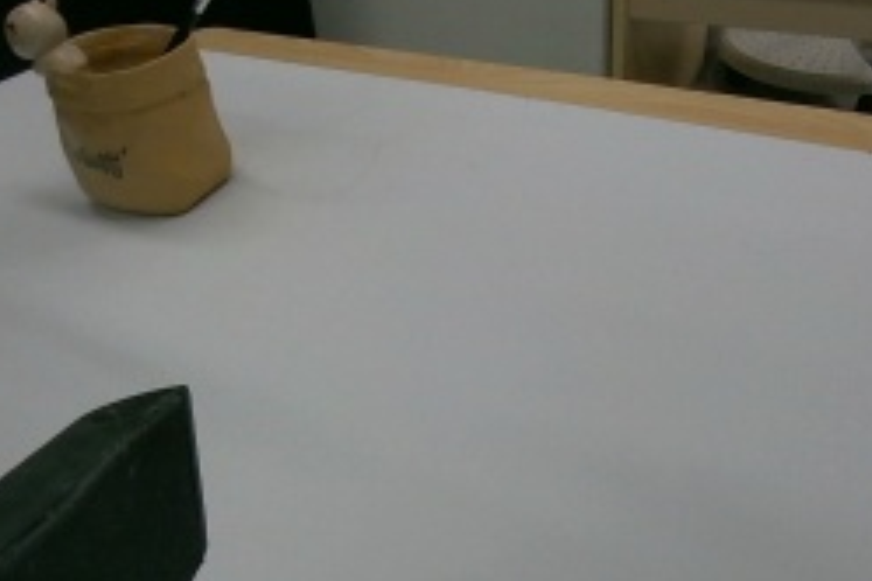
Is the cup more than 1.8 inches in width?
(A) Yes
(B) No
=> A
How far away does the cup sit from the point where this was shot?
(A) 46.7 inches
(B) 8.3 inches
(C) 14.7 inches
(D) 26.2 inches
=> C
